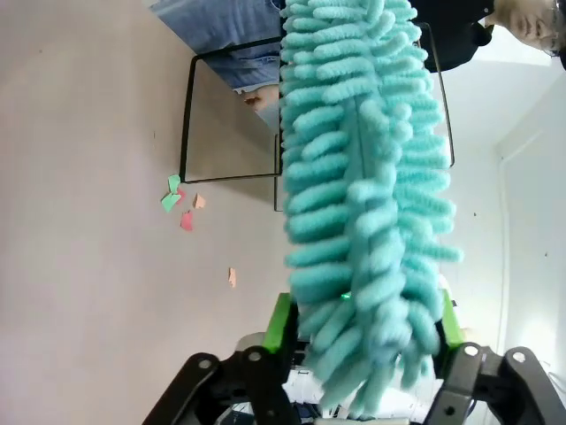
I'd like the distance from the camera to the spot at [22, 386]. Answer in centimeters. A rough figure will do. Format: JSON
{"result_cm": 22}
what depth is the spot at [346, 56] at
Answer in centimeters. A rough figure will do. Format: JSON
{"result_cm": 12}
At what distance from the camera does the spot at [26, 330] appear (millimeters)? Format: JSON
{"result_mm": 245}
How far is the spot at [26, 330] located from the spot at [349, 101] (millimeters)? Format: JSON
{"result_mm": 353}
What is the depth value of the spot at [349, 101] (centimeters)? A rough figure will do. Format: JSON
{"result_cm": 11}
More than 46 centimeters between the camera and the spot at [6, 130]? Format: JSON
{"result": false}
